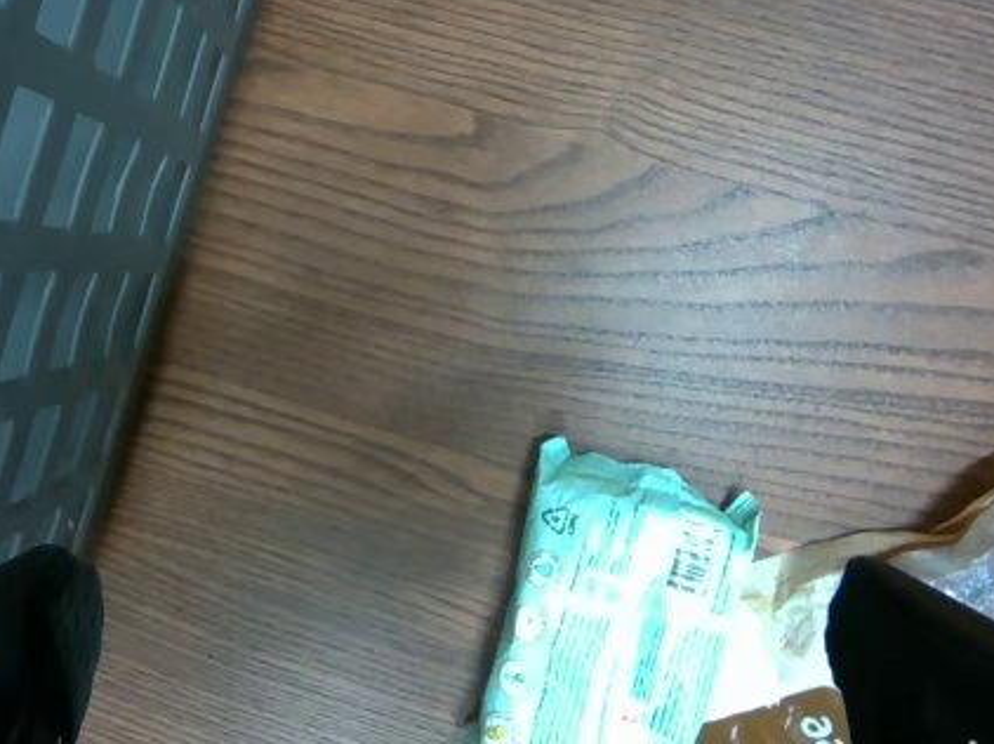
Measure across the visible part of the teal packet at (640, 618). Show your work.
Physical size ≈ 7.0 cm
Edges: (517, 589), (723, 638)
Size in pixels = √((723 − 517)² + (638 − 589)²) = 212 px
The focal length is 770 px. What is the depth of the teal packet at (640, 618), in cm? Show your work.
Depth = focal length × physical size / size in pixels = 770 × 7.0 / 212 = 25.4 cm
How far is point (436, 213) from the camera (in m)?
0.283
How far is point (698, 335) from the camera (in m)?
0.277
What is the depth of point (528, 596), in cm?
25.9
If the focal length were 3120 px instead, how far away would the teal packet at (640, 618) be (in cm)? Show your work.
Depth = focal length × physical size / size in pixels = 3120 × 7.0 / 212 = 103.0 cm
